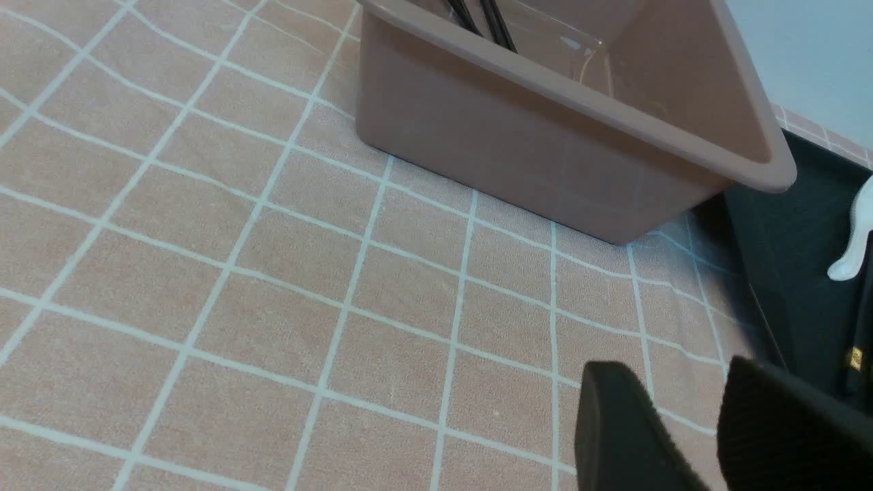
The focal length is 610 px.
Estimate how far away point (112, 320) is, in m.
0.204
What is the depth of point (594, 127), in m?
0.264
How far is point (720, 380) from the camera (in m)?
0.303
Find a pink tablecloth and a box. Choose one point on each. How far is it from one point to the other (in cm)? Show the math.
Pink tablecloth: at (273, 273), depth ≈ 24.1 cm
Box: at (518, 156), depth ≈ 29.1 cm
Offset in the image plane ≈ 11.6 cm
Depth offset = 29.1 − 24.1 = 5.0 cm
Distance = √(offset in the image plane² + depth offset²) = √(11.6² + 5.0²) = 12.6 cm
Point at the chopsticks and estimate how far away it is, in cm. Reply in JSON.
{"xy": [494, 24], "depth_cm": 44.1}
